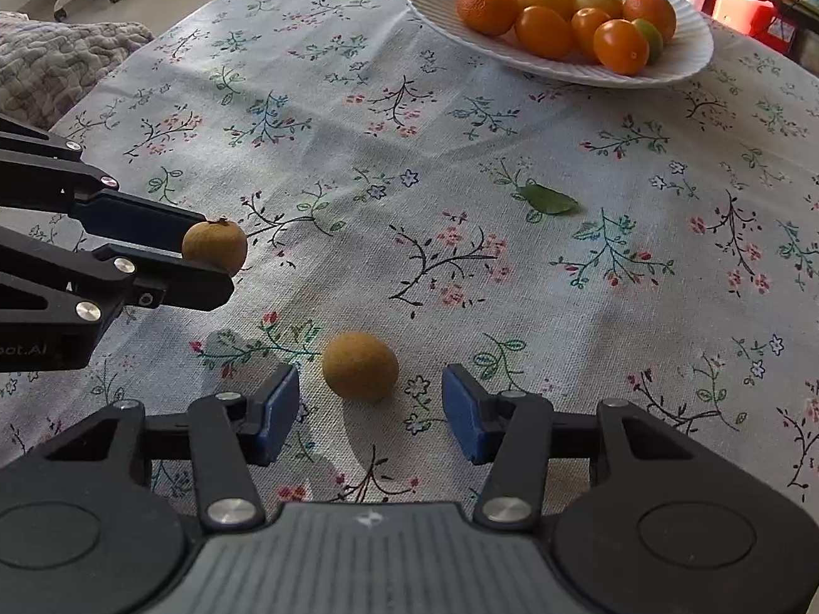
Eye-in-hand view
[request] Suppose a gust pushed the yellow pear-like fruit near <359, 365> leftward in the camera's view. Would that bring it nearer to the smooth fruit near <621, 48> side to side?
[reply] no
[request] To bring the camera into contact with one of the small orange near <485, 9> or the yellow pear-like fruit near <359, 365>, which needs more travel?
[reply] the small orange
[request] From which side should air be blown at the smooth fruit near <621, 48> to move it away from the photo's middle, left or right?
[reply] left
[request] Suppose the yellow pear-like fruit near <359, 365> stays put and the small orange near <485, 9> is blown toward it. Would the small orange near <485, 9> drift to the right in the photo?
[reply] no
